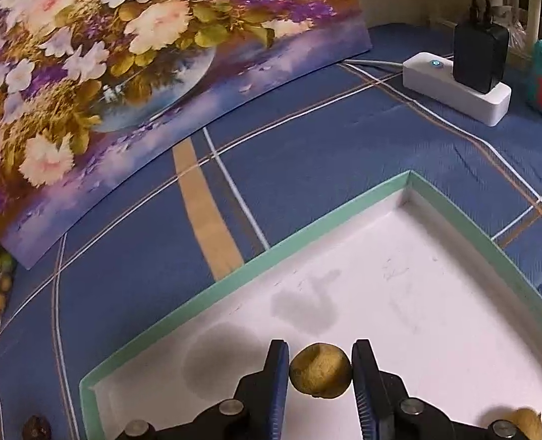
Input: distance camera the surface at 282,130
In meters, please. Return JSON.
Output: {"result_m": 0.308}
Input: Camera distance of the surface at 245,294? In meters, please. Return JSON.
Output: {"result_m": 0.203}
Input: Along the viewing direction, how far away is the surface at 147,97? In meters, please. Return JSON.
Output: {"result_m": 0.329}
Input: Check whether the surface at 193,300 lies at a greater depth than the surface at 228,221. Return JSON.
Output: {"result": false}
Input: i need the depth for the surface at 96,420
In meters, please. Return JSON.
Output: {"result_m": 0.170}
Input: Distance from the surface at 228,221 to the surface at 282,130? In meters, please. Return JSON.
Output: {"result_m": 0.117}
